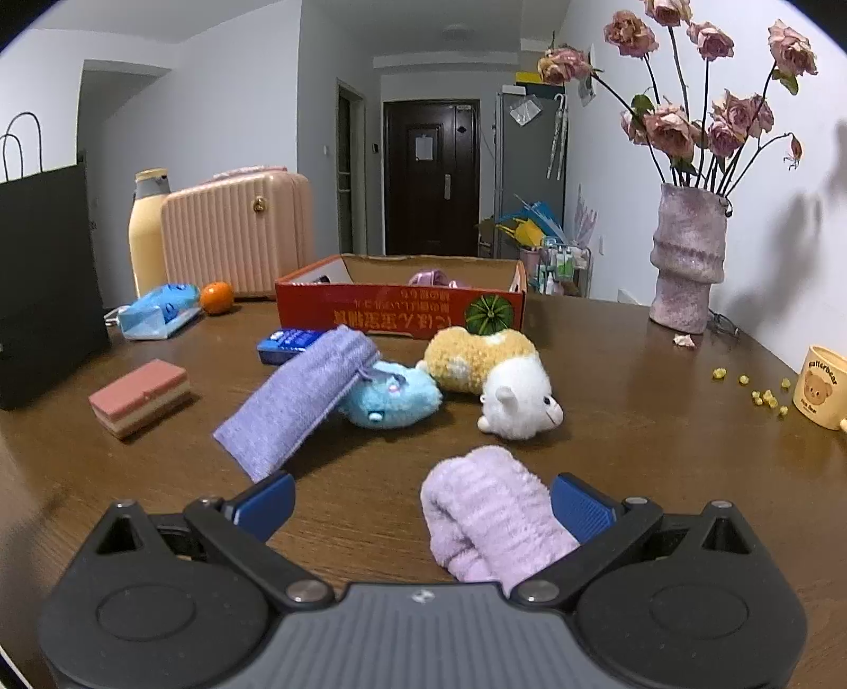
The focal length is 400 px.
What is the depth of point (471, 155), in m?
4.19
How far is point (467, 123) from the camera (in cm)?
400.1
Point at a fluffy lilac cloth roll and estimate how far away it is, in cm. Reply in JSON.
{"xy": [489, 521], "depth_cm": 17.9}
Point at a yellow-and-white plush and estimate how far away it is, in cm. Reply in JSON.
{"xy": [497, 379], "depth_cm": 30.9}
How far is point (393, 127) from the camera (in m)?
4.15
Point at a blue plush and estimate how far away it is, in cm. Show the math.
Pixel: (394, 398)
Endpoints: (365, 376), (418, 421)
Span in pixels = √((418 - 365)² + (421 - 376)²) = 70 px
True span ≈ 5.5 cm
Distance = focal length · true span / span in pixels = 400 · 5.5 / 70 = 31.4 cm
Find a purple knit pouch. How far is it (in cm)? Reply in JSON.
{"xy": [301, 399], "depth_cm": 27.9}
